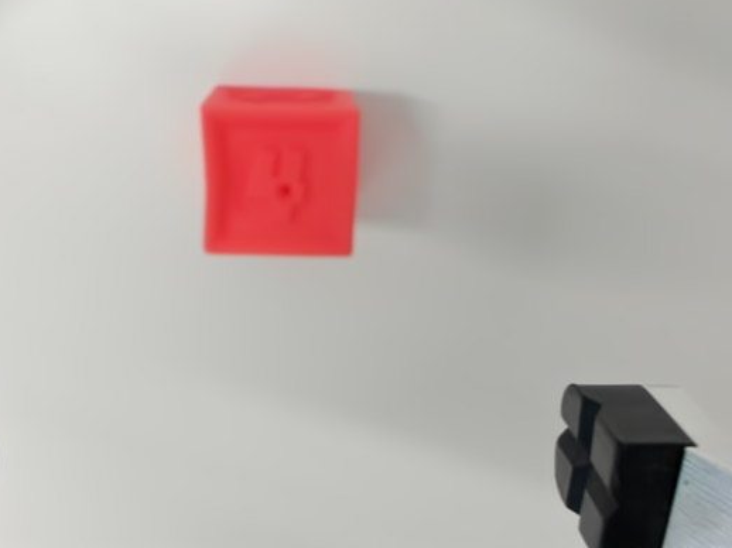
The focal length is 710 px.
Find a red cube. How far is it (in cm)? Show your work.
Pixel: (281, 146)
Edge pixels: (207, 169), (356, 172)
Apparent size = √((356 − 207)² + (172 − 169)²) = 149 px
Real size ≈ 5.2 cm
Distance from the camera = focal length × real size / apparent size = 710 × 5.2 / 149 = 24.8 cm
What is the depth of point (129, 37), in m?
0.281
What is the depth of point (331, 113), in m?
0.247
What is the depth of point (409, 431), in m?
0.334
